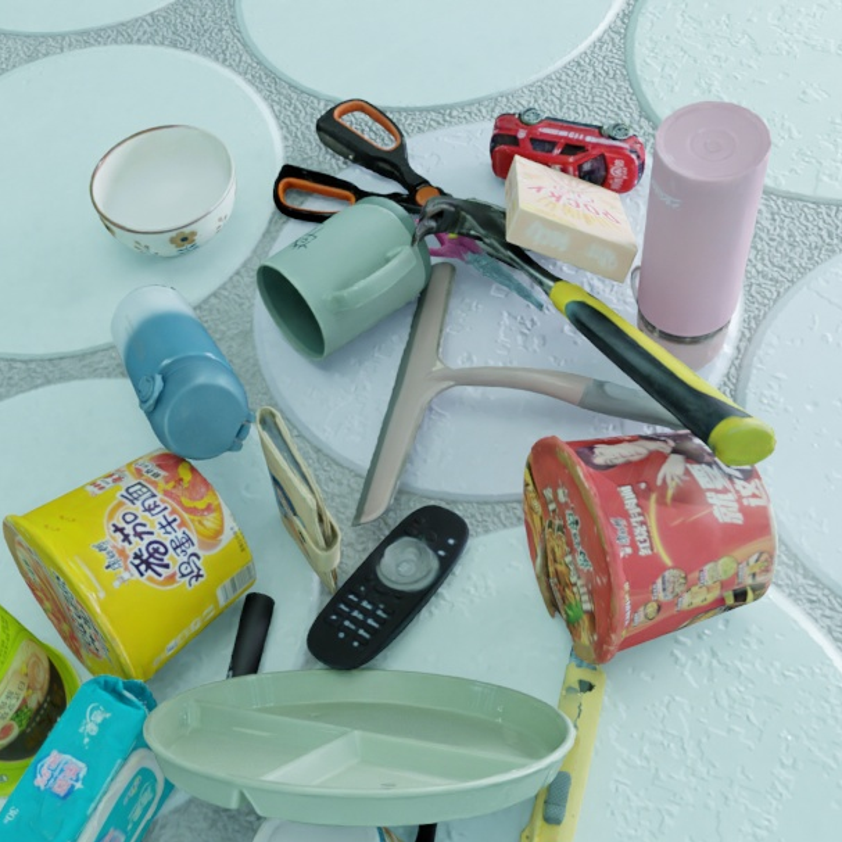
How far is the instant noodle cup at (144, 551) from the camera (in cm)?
79.7
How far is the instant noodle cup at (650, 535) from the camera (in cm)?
75.5
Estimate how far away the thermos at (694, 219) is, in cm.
81.6
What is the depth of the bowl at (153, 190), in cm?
99.7
